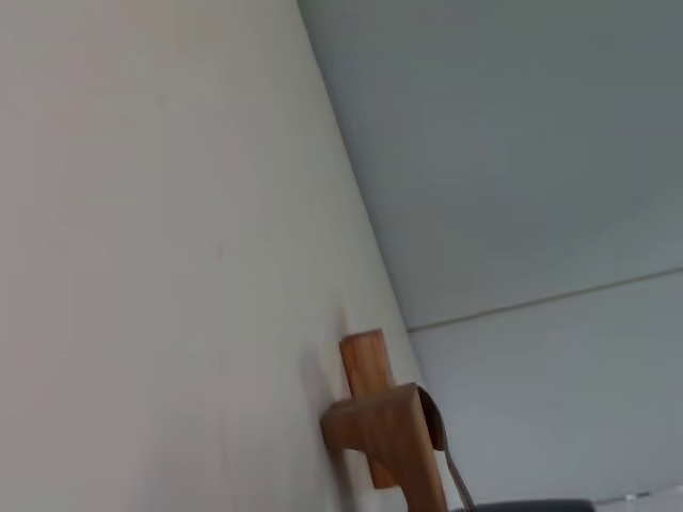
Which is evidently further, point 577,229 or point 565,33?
point 577,229

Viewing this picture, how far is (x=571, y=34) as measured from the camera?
1.546 feet

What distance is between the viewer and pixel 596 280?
613 millimetres

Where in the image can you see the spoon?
(456, 478)

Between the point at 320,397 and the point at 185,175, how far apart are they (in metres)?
0.10

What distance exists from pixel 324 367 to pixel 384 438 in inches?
1.72

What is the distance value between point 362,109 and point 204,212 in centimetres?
37.6

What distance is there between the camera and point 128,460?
0.299 ft

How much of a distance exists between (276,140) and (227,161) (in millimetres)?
78

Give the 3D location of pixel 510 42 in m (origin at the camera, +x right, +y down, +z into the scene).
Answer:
(0.127, -0.157, 0.474)

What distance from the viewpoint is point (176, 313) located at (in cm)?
11.9

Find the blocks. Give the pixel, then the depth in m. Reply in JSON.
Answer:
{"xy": [386, 432], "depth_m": 0.193}

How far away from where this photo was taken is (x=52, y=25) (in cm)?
10.2

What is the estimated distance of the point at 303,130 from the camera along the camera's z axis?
1.065 feet

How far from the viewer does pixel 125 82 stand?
124mm

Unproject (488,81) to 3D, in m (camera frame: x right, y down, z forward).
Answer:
(0.116, -0.134, 0.492)

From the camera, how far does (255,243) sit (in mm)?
183

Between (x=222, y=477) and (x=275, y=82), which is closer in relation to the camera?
(x=222, y=477)

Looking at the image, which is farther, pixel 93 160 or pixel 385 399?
pixel 385 399
